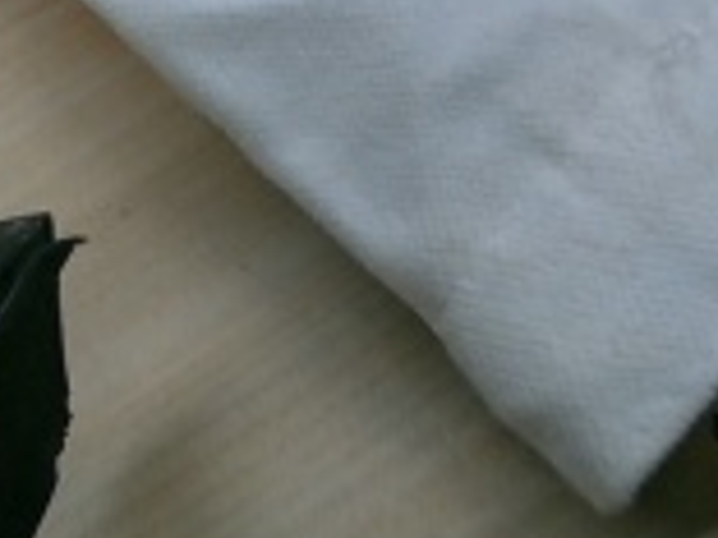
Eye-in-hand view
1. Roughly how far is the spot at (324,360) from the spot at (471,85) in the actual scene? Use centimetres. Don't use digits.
Four centimetres.
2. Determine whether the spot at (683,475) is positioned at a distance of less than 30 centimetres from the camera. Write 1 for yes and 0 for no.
1
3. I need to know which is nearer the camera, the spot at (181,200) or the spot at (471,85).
The spot at (471,85).
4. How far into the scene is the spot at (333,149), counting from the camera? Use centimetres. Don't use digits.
Eleven centimetres.
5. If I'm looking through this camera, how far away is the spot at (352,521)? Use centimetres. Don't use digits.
Eleven centimetres.
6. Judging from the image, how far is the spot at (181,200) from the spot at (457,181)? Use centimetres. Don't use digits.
Four centimetres.
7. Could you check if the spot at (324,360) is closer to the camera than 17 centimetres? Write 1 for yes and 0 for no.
1
